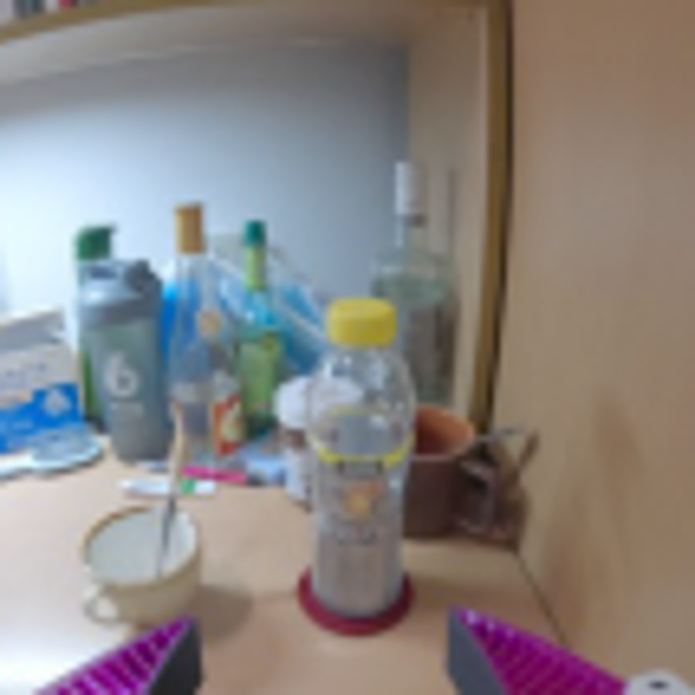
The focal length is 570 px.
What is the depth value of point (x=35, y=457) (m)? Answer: 0.583
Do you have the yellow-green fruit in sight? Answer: no
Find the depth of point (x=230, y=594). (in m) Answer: 0.433
